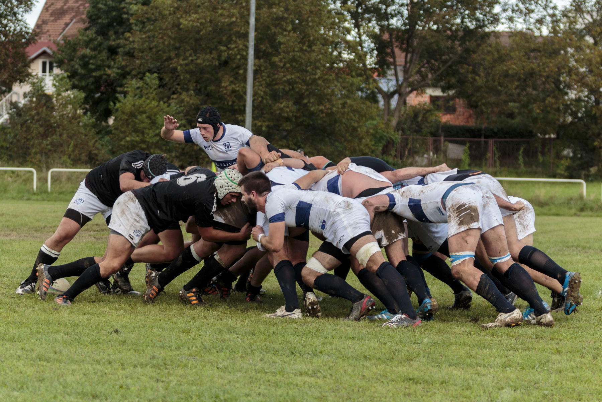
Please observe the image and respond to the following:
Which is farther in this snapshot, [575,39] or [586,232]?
[575,39]

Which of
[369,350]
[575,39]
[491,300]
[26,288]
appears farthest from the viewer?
[575,39]

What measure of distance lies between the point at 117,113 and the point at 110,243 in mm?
38426

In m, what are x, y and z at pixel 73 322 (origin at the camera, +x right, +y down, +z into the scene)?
(-1.99, 1.06, 10.77)

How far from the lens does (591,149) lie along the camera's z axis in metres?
70.6

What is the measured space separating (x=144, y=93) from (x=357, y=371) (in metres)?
44.9

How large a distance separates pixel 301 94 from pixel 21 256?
111 feet

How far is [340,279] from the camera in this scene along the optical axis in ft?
39.6

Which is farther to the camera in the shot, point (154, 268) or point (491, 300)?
point (154, 268)

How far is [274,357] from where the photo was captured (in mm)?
8992

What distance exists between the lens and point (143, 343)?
952 cm

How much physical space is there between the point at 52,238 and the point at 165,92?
41334 millimetres

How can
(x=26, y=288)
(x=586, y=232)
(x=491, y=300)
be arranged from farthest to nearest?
1. (x=586, y=232)
2. (x=26, y=288)
3. (x=491, y=300)

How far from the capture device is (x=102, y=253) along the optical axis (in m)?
19.6

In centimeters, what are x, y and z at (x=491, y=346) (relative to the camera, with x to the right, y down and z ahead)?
(151, 115, 978)

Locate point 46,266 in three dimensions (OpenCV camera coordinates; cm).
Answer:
(-273, 70, 1326)

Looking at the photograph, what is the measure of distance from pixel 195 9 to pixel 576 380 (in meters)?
44.0

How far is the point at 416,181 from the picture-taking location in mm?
13891

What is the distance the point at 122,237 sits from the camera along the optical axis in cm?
1249

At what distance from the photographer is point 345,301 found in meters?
14.4

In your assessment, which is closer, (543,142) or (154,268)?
(154,268)

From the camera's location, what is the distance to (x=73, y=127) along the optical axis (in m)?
50.9

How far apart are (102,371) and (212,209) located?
4.31 m
